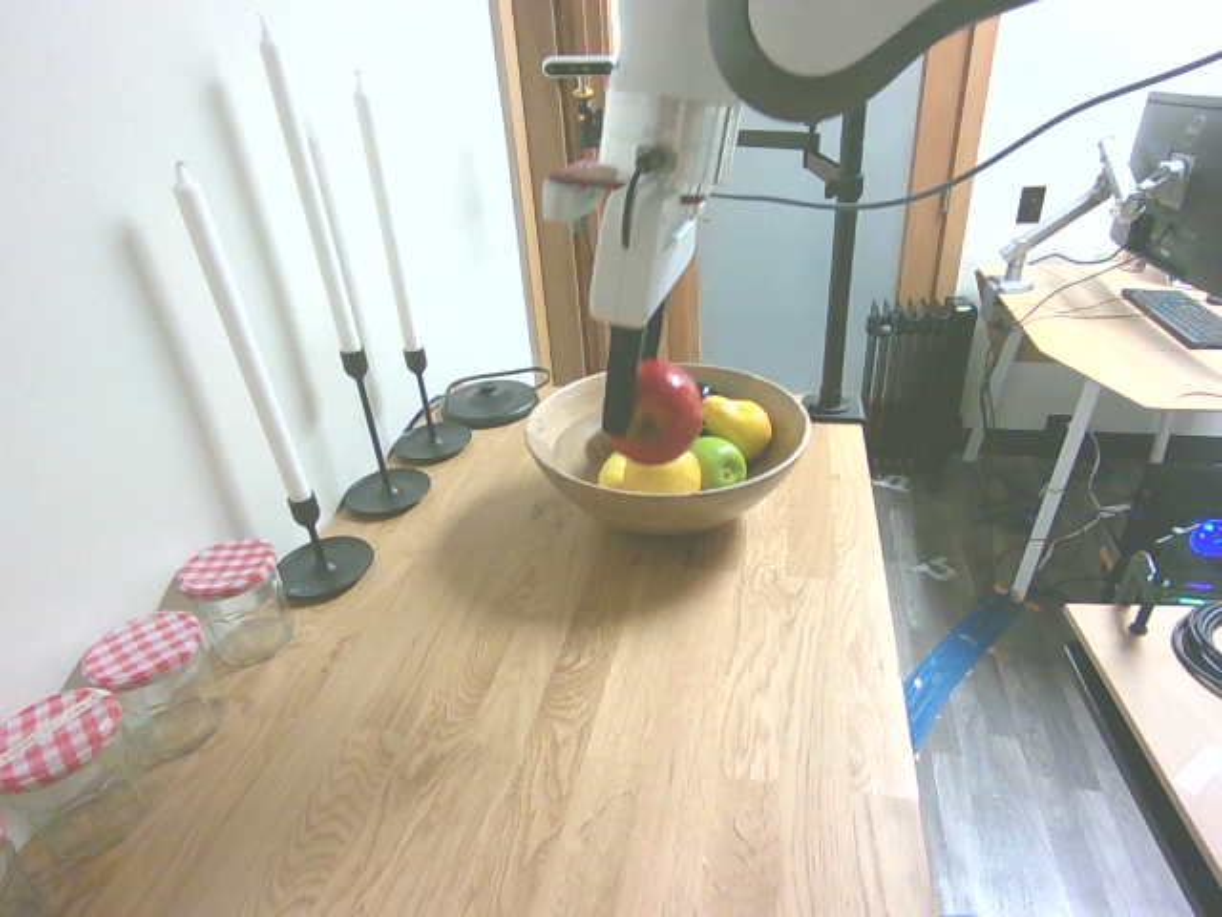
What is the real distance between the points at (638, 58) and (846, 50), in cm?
15.1
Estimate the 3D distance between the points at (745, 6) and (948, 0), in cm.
8.6
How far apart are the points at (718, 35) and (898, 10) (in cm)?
8.1
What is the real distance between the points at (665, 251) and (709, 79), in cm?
10.0
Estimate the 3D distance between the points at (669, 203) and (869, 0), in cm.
14.9
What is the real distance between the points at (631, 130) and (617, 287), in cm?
10.1
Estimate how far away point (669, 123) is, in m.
0.447
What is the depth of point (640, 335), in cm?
50.5
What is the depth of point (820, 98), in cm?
35.1
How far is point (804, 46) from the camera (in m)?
0.334
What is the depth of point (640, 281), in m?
0.436
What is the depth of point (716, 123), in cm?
45.4
